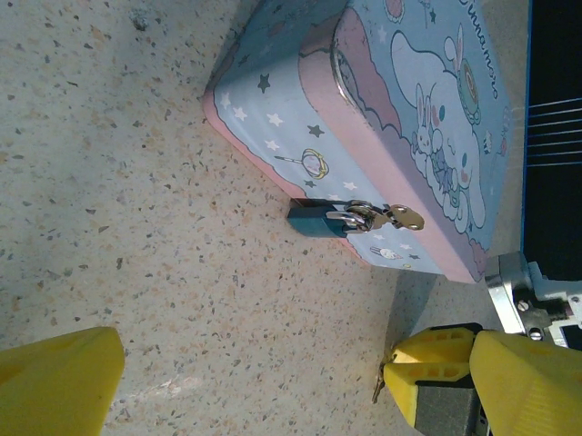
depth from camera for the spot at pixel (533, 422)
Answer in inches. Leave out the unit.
2.8

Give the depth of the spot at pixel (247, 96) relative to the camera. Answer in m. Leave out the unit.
0.135

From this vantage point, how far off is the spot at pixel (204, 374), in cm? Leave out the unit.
16.0

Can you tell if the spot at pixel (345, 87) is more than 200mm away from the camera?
no

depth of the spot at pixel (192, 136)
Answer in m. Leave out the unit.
0.153

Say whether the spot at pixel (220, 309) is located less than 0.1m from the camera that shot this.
no

